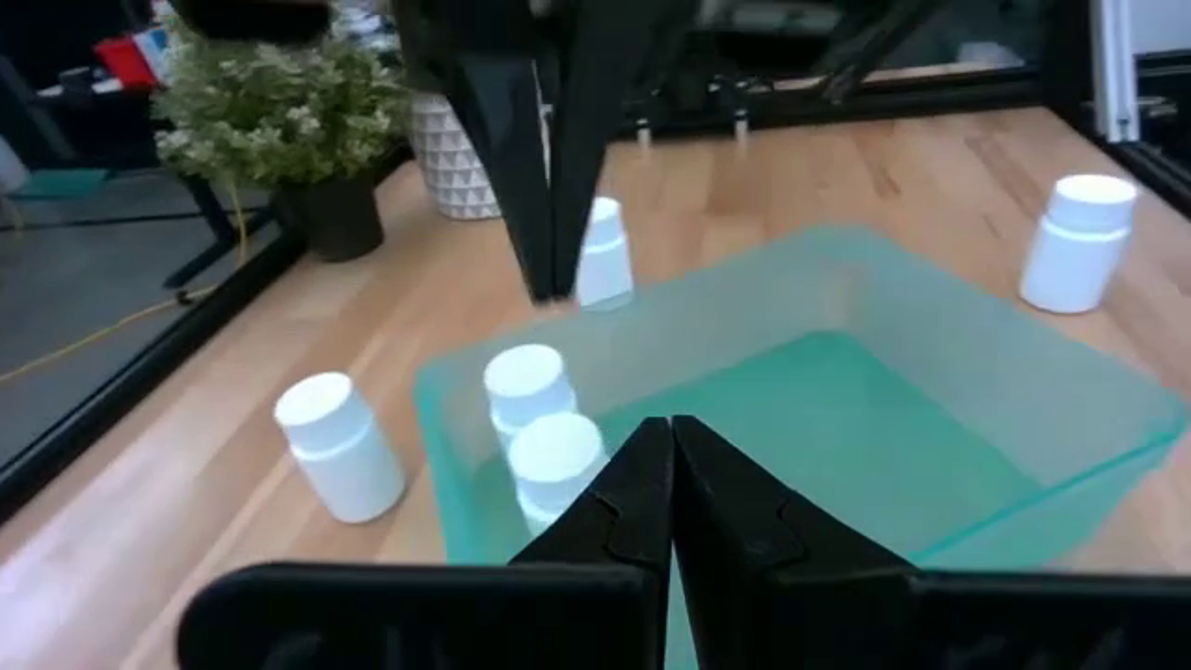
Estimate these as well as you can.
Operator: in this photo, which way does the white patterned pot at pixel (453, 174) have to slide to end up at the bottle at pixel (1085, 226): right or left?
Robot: right
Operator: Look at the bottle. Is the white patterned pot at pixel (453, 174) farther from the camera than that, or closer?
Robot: farther
